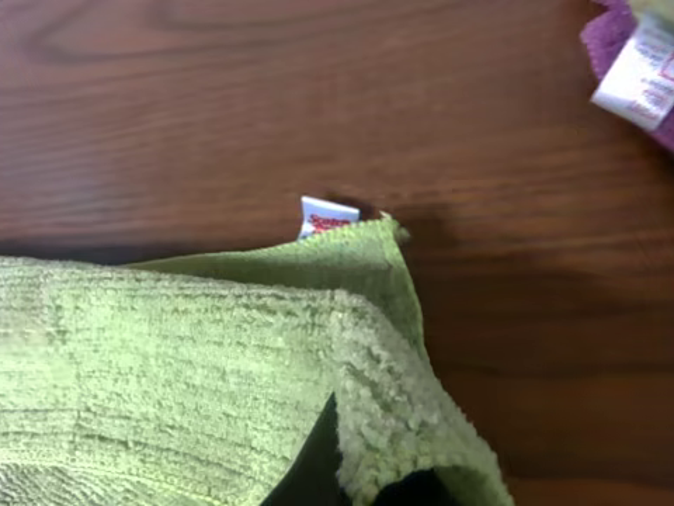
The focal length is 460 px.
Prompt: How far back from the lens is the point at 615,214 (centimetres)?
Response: 13.5 cm.

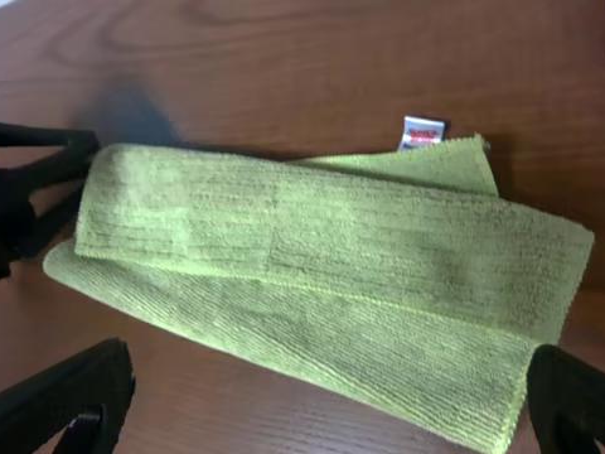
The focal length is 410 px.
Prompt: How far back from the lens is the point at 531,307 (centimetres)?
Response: 16.5 cm.

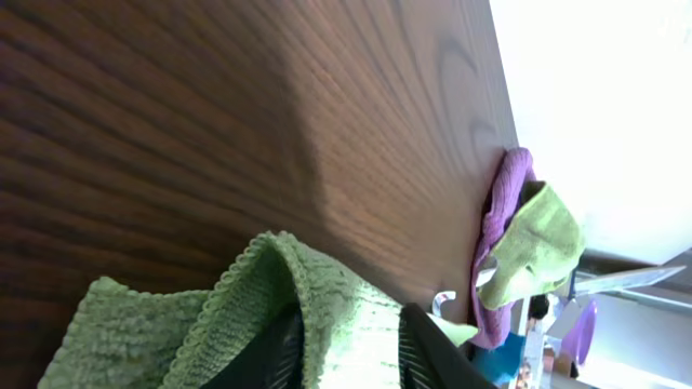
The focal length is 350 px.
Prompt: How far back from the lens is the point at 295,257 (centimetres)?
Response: 10.2 cm.

